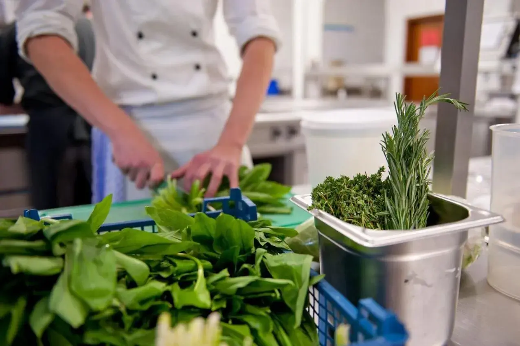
Before I do anything, I need to know how wide the stainless steel container at 402,263 is.
156 millimeters
Along the viewing direction, how far away is the blue plastic crate?
710 millimeters
Looking at this photo, is the bunch of herbs at 398,184 or the clear plastic container at 345,141 farther from where the picture was taken?
the clear plastic container
depth check: the stainless steel container at 402,263 vs the black trousers, which is farther
the black trousers
